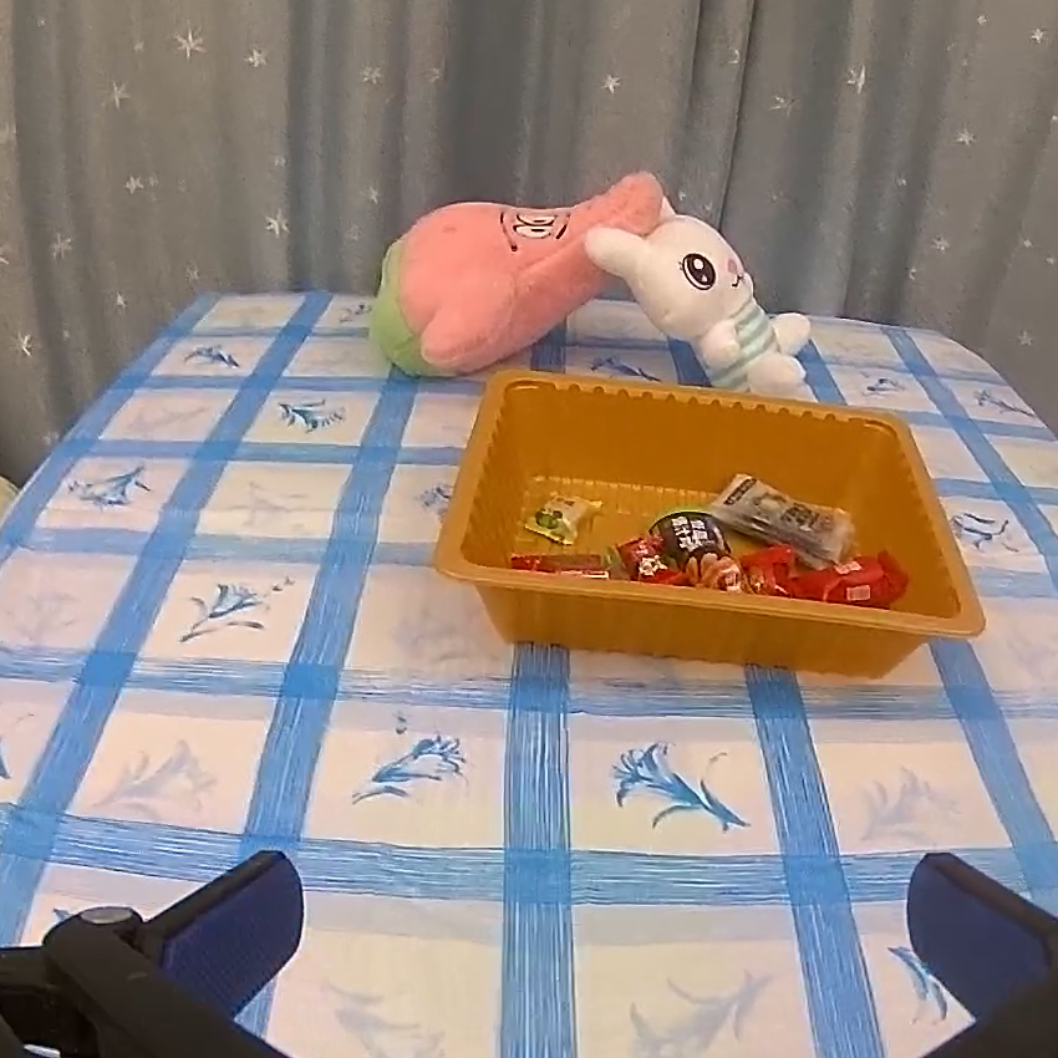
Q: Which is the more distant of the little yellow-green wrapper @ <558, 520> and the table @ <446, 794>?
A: little yellow-green wrapper
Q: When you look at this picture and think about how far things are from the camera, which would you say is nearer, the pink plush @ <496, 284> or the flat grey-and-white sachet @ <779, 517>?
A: flat grey-and-white sachet
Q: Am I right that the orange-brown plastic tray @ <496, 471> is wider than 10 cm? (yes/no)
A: yes
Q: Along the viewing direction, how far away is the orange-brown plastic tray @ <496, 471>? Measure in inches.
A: 20.3
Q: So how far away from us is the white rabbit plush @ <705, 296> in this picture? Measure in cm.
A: 64.1
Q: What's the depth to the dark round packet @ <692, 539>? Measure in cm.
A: 53.2
